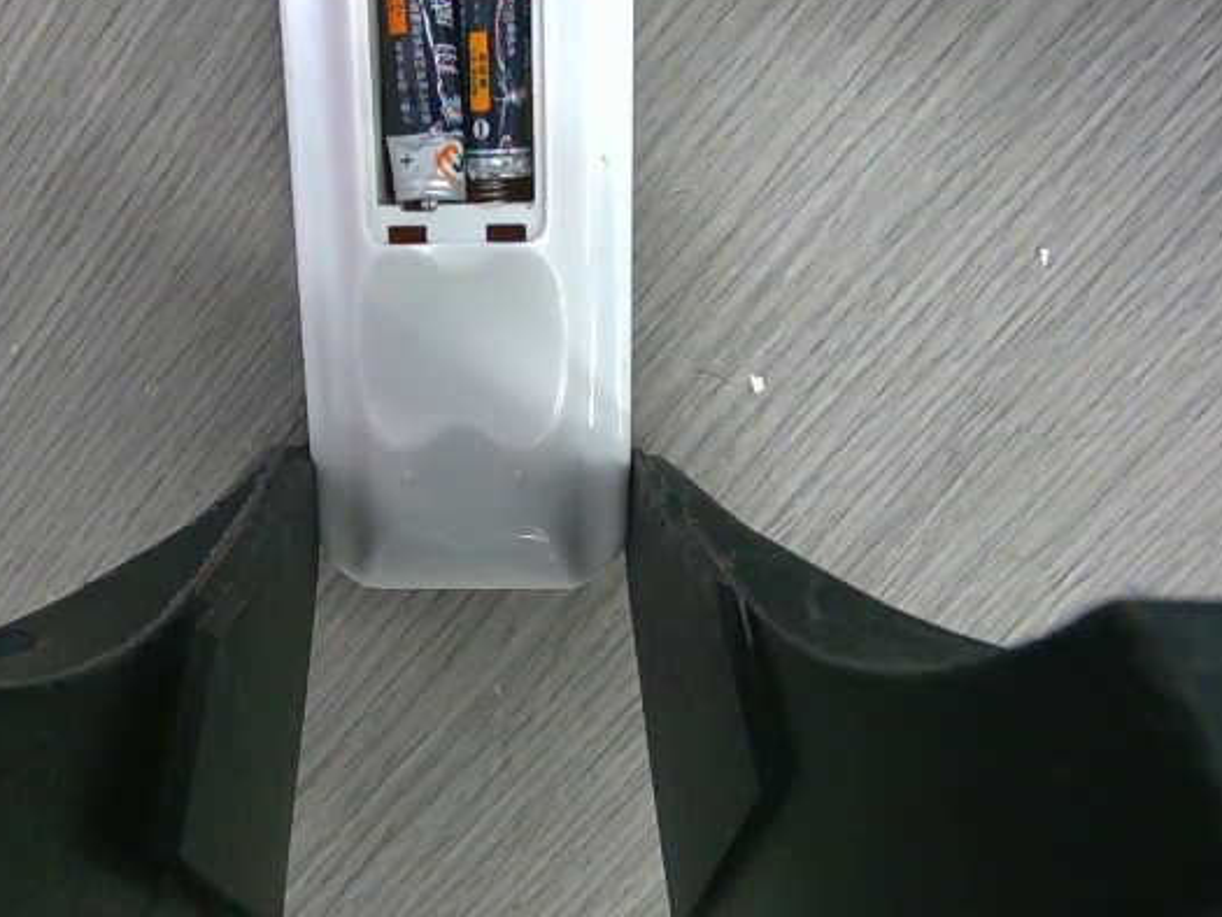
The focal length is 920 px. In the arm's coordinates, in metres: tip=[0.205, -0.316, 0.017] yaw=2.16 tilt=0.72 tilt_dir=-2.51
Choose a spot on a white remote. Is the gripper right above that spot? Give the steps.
White remote: pixel (466, 406)
Where the gripper would land: (475, 475)
Offset right in the picture ≈ -0.001 m
Offset up in the picture ≈ 0.015 m
Picture right, in the arm's axes = (cos(yaw), sin(yaw)) = (cos(2.16), sin(2.16)) = (-0.556, 0.831)
Picture up, in the arm's axes = (-sin(yaw), cos(yaw)) = (-0.831, -0.556)
Move = offset right × picture right + offset up × picture up = -0.001 × (-0.556, 0.831) + 0.015 × (-0.831, -0.556) = (-0.012, -0.009) m
Target = tip + move = (0.205, -0.316) + (-0.012, -0.009) = (0.193, -0.325) m
Distance to move = √((-0.012)² + (-0.009)²) = 0.015 m
Lined up (within 0.02 m)? 0.015 < 0.02, so yes
